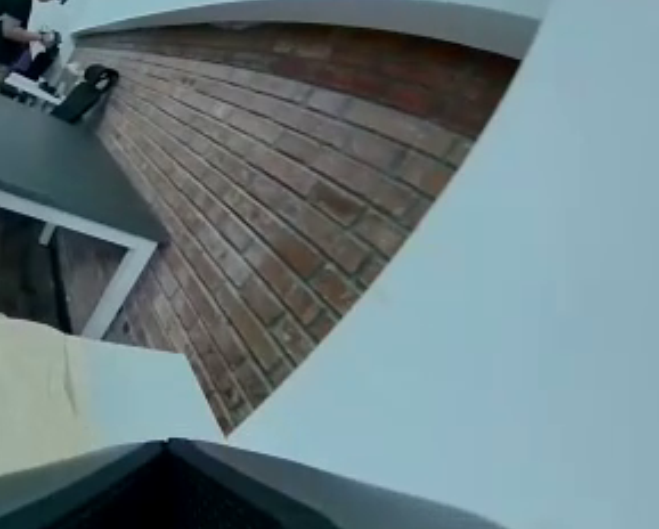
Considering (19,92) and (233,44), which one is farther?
(19,92)

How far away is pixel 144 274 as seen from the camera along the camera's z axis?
3.059 feet

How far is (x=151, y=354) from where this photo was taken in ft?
1.40

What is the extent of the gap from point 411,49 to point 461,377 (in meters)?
0.62

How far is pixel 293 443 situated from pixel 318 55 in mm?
818

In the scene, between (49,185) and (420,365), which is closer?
(420,365)

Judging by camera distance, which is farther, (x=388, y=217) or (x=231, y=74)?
(x=231, y=74)

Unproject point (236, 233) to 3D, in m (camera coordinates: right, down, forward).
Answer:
(-0.209, -0.072, 0.780)

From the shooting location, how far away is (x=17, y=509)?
0.04 meters

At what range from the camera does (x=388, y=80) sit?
2.215 feet

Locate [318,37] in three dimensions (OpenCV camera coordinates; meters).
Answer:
(0.012, -0.558, 0.810)

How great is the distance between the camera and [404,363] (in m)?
0.34

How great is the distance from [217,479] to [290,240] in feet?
2.06

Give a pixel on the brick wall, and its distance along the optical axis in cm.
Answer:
(311,176), 71.4 cm

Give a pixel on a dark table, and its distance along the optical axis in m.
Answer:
(14, 165), 0.601 m

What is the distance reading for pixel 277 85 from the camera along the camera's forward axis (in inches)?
33.33

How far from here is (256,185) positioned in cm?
78.9

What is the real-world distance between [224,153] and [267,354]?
55.3 cm

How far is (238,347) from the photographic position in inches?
26.94
